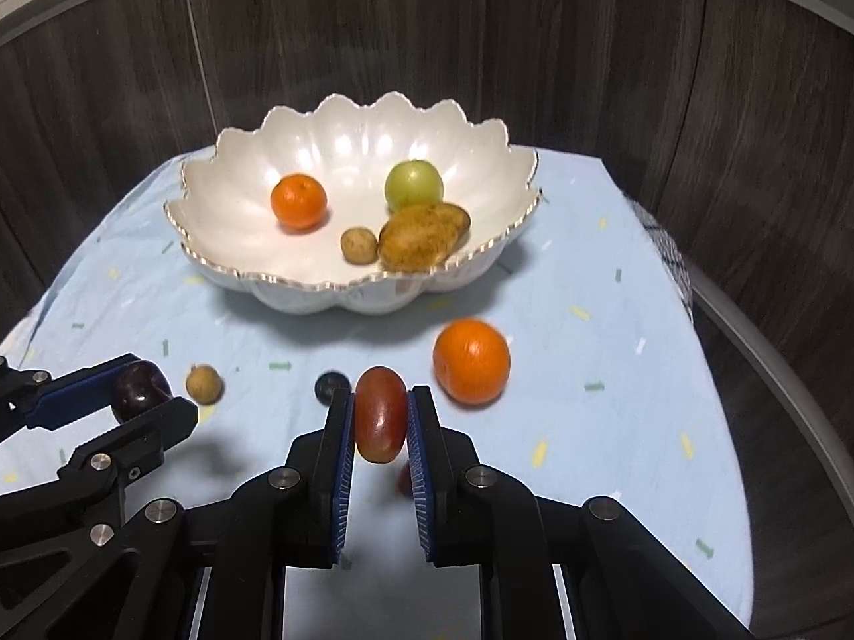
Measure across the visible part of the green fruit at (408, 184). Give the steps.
True size ≈ 4.6 cm
Opposite edges: (384, 189), (441, 178)
Apparent size = √((441 - 384)² + (189 - 178)²) = 58 px
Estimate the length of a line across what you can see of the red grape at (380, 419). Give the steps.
True size ≈ 3.0 cm
Opposite edges: (380, 366), (380, 463)
Apparent size = 463 - 366 = 97 px
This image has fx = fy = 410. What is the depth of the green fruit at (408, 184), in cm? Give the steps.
Distance = focal length · true size / apparent size = 410 · 4.6 / 58 = 32.5 cm
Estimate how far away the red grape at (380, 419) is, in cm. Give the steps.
Distance = focal length · true size / apparent size = 410 · 3.0 / 97 = 12.7 cm
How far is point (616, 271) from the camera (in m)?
0.28
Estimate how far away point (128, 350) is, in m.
0.26
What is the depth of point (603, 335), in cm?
24.0
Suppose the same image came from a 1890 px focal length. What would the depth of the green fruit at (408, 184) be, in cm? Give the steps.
Distance = focal length · true size / apparent size = 1890 · 4.6 / 58 = 149.9 cm
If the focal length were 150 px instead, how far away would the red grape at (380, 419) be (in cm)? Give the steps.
Distance = focal length · true size / apparent size = 150 · 3.0 / 97 = 4.6 cm
